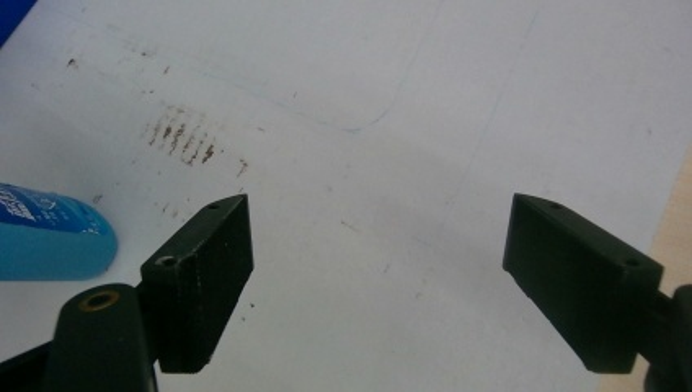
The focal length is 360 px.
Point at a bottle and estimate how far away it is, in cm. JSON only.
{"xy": [49, 240], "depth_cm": 22.5}
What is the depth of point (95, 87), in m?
0.323
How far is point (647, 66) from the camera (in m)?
0.249
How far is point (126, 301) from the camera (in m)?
0.064
